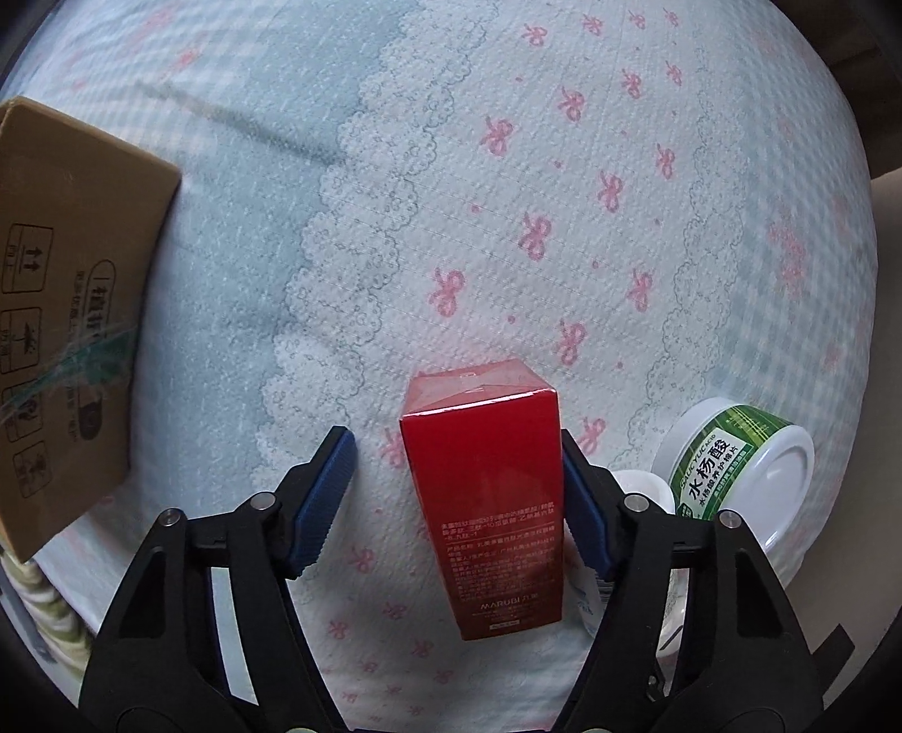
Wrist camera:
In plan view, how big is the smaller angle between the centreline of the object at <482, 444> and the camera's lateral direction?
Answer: 80 degrees
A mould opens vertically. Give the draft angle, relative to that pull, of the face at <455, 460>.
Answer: 89 degrees
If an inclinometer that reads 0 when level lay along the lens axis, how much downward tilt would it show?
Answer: 79 degrees
